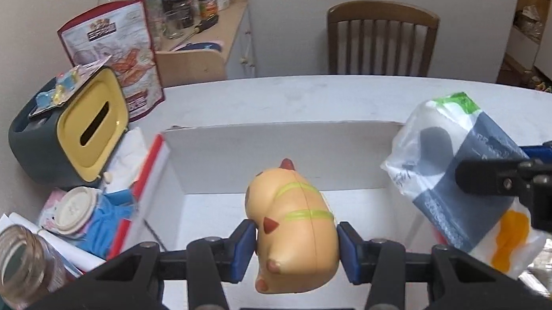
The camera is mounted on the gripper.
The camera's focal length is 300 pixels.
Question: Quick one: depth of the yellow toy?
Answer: 129 millimeters

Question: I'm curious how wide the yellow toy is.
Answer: 37 millimeters

